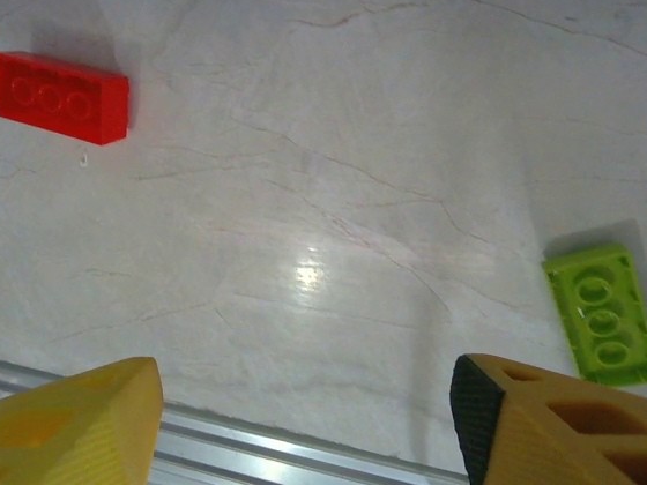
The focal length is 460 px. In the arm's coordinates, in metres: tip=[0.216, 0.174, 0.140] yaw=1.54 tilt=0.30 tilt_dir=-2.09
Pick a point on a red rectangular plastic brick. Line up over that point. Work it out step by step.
Red rectangular plastic brick: pixel (75, 101)
Spot straight below the gripper: (377, 199)
Error right in the image ≈ -0.141 m
Error up in the image ≈ 0.046 m
Image right, in the arm's axes = (cos(yaw), sin(yaw)) = (cos(1.54), sin(1.54)) = (0.031, 1.000)
Image up, in the arm's axes = (-sin(yaw), cos(yaw)) = (-1.000, 0.031)
Move = error right × image right + error up × image up = -0.141 × (0.031, 1.000) + 0.046 × (-1.000, 0.031) = (-0.050, -0.140) m
New position = tip + move = (0.216, 0.174) + (-0.050, -0.140) = (0.166, 0.034) m
Distance to move = √((-0.050)² + (-0.140)²) = 0.149 m
Lined up before the move (within 0.02 m)? 0.149 ≥ 0.02, so no
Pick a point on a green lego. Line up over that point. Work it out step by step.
Green lego: pixel (594, 283)
Spot straight below the gripper: (377, 199)
Error right in the image ≈ 0.092 m
Error up in the image ≈ -0.027 m
Image right, in the arm's axes = (cos(yaw), sin(yaw)) = (cos(1.54), sin(1.54)) = (0.031, 1.000)
Image up, in the arm's axes = (-sin(yaw), cos(yaw)) = (-1.000, 0.031)
Move = error right × image right + error up × image up = 0.092 × (0.031, 1.000) + (-0.027) × (-1.000, 0.031) = (0.030, 0.091) m
New position = tip + move = (0.216, 0.174) + (0.030, 0.091) = (0.246, 0.265) m
Distance to move = √(0.030² + 0.091²) = 0.096 m
Lined up before the move (within 0.02 m)? 0.096 ≥ 0.02, so no
